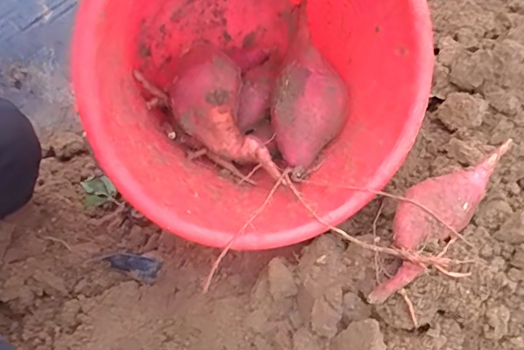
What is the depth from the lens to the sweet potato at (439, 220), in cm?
49.5
